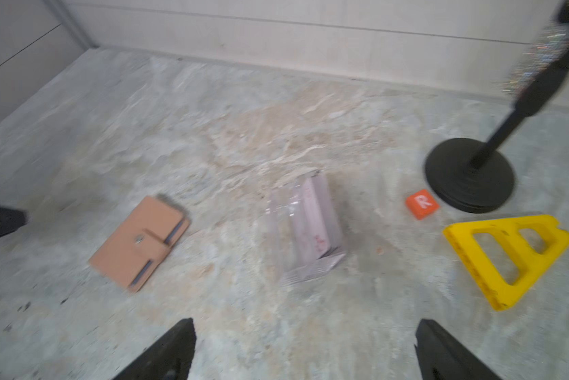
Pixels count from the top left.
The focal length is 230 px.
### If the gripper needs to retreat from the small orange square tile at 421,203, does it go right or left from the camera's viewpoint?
left

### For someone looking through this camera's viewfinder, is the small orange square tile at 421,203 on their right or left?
right

